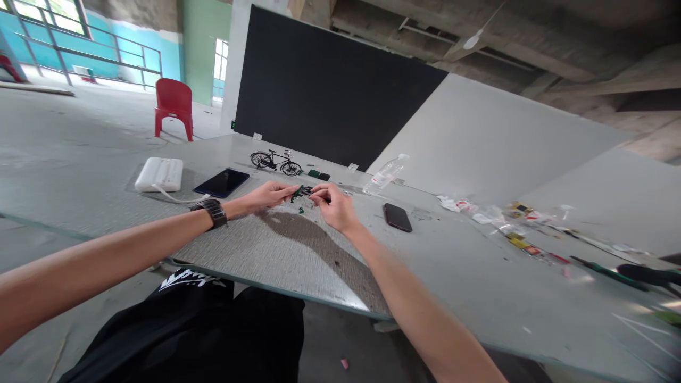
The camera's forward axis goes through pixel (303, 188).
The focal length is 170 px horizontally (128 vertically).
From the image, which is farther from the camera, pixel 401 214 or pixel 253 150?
pixel 253 150

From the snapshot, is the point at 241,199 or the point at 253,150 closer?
the point at 241,199

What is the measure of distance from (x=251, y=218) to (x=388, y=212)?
44.8cm

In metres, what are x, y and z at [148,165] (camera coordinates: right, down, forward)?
(-0.356, -0.071, 0.379)

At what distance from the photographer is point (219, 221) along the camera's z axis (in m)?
0.287

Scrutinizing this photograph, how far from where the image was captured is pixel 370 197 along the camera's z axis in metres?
0.643

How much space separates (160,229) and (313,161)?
688 millimetres

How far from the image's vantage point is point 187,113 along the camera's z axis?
2.109 meters

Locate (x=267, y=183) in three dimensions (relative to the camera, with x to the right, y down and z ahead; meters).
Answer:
(-0.075, -0.014, 0.346)

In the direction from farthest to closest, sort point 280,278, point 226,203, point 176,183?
point 176,183
point 226,203
point 280,278

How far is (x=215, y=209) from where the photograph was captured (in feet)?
0.914

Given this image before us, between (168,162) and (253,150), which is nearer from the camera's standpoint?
(168,162)

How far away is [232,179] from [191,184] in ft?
0.324

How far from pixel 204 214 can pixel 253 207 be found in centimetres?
8.1

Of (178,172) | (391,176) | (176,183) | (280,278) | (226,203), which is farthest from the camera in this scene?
(391,176)

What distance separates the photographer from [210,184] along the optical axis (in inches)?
16.15

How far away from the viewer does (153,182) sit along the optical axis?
0.328 meters

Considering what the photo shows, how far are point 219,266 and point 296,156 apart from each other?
2.167 feet

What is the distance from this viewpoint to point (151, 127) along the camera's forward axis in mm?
2270

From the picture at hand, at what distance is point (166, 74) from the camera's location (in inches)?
150.10

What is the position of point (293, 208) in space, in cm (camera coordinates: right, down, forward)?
(-2.7, 6.7, 42.7)

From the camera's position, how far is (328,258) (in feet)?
1.034

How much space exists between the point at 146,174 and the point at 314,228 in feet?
1.283
